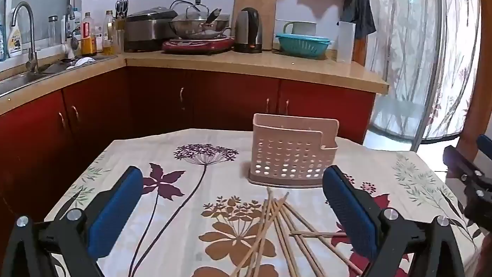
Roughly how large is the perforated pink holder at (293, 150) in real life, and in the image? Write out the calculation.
Actual span ≈ 15.5 cm
Edges: (291, 187), (296, 116)
Apparent span = √((296 - 291)² + (187 - 116)²) = 71 px
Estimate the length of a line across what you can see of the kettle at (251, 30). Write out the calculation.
Actual span ≈ 13.9 cm
Edges: (234, 30), (262, 30)
Apparent span = 262 - 234 = 28 px
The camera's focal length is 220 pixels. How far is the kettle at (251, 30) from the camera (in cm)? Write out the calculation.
Distance = focal length · actual span / apparent span = 220 · 13.9 / 28 = 109.2 cm
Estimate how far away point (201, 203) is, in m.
0.395
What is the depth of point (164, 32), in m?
1.092
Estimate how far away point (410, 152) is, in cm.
54.3
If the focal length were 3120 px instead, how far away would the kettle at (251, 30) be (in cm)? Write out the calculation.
Distance = focal length · actual span / apparent span = 3120 · 13.9 / 28 = 1548.9 cm
